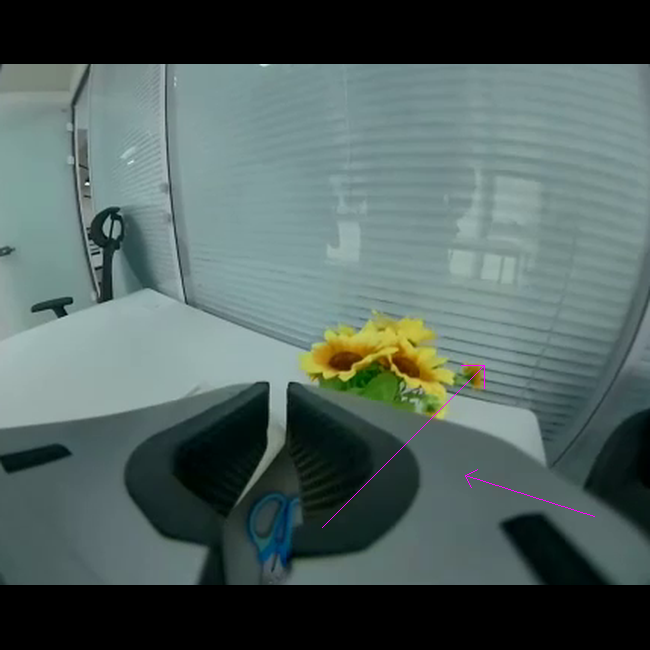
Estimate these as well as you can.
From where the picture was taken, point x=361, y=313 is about 17 in away.
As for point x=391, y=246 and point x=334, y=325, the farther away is point x=334, y=325.
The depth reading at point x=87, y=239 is 51 in.
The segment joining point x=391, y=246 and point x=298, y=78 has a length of 13 in.
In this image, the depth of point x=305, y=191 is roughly 15 in.
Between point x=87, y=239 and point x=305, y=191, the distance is 92 in.
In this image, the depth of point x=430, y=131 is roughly 10 in.
